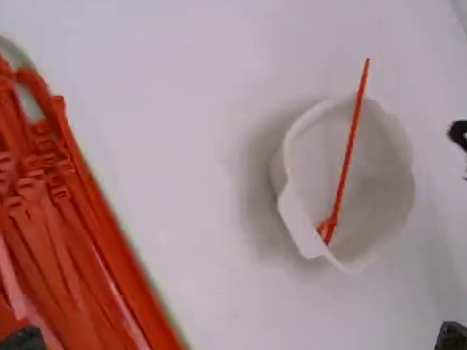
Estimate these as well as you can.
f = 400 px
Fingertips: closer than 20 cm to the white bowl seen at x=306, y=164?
No
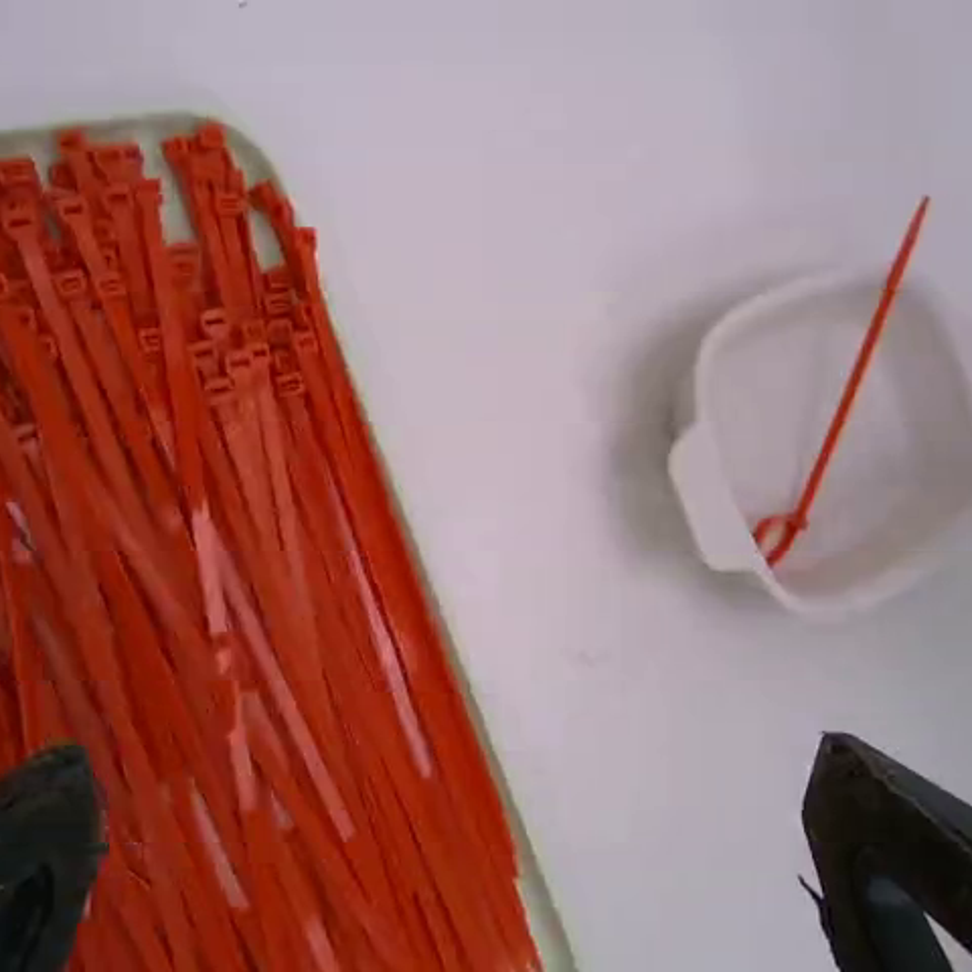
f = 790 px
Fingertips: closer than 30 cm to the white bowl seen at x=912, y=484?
No
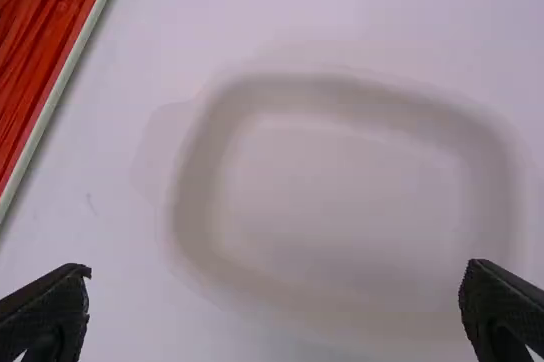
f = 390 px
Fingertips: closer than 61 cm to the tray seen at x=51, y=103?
Yes
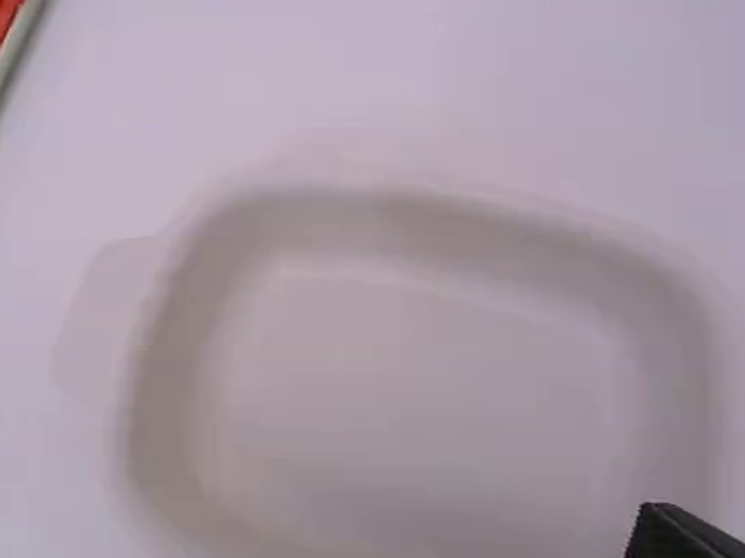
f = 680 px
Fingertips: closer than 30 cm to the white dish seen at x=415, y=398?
Yes
